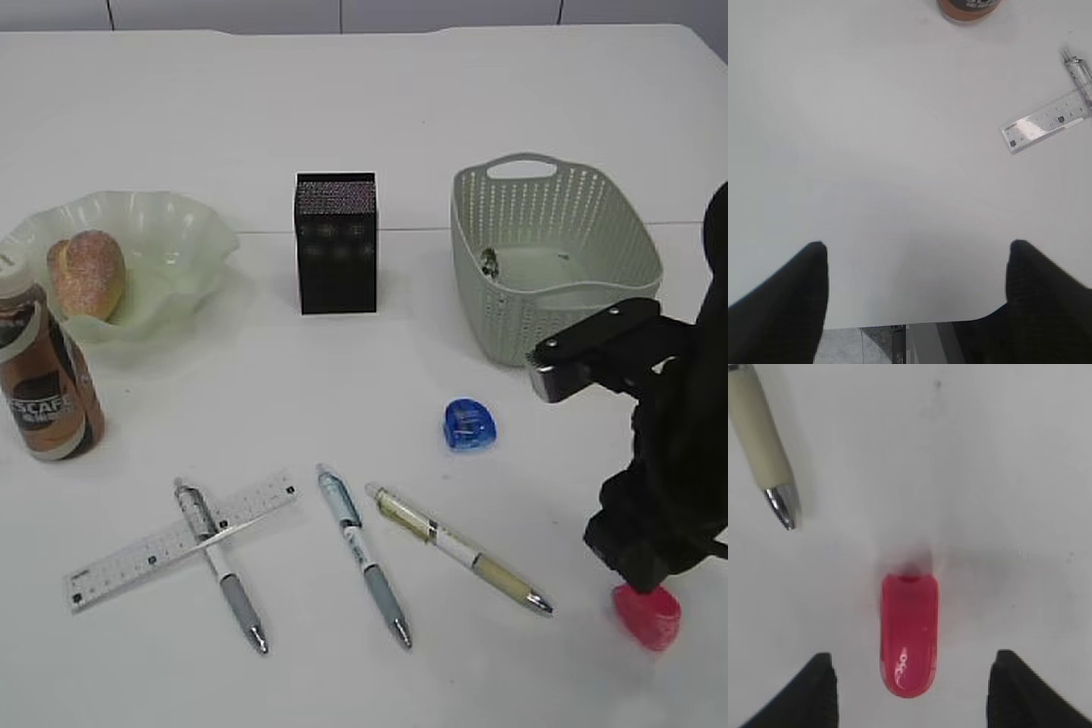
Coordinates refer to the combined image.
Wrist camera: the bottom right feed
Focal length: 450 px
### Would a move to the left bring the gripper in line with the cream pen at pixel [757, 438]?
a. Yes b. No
a

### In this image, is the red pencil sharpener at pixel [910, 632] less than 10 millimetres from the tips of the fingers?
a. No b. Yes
a

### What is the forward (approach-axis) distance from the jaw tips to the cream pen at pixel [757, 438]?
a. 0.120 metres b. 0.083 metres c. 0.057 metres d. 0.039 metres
c

